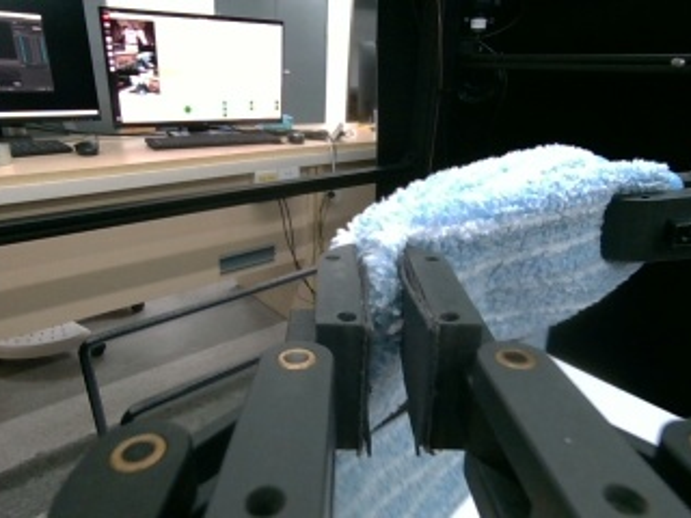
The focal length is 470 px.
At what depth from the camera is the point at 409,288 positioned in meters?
0.094

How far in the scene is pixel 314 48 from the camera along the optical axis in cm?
490.5

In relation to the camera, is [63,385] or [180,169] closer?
[180,169]

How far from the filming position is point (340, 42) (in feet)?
15.661

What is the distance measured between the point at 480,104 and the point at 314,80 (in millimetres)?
3926

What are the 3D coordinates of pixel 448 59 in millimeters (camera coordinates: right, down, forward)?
(297, -581, 1368)

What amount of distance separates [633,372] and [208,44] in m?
1.633

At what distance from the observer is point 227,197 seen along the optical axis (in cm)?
108.9

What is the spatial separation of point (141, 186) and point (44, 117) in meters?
0.470

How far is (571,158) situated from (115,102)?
1.600 meters

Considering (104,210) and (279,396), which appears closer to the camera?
(279,396)

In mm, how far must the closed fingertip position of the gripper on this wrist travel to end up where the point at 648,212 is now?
108

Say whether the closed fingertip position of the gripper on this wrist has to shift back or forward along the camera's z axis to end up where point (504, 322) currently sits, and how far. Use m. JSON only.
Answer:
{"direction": "forward", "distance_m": 0.037}

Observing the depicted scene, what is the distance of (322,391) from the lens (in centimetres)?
6.4

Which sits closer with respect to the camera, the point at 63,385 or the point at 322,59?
the point at 63,385

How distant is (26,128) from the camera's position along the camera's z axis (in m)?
1.463

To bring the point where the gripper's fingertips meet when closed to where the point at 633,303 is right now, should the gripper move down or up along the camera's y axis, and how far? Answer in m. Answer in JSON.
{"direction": "down", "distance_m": 0.108}

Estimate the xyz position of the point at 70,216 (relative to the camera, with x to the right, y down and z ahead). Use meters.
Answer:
(-0.520, -0.080, 0.865)

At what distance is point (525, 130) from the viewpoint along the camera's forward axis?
4.579ft

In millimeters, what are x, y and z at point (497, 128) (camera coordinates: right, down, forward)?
(471, -405, 1466)

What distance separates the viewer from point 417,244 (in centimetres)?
11.3

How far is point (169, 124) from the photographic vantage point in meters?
1.584

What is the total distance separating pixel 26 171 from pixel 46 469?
75.8 cm

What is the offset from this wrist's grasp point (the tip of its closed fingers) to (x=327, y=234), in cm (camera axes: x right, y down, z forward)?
(-7.5, -9.9, 162.6)

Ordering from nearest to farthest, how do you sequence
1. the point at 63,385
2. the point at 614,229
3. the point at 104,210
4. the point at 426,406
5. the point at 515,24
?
1. the point at 426,406
2. the point at 614,229
3. the point at 104,210
4. the point at 515,24
5. the point at 63,385

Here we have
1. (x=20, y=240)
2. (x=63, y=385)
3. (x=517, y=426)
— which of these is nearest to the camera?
(x=517, y=426)

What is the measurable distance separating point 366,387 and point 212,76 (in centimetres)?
172.3
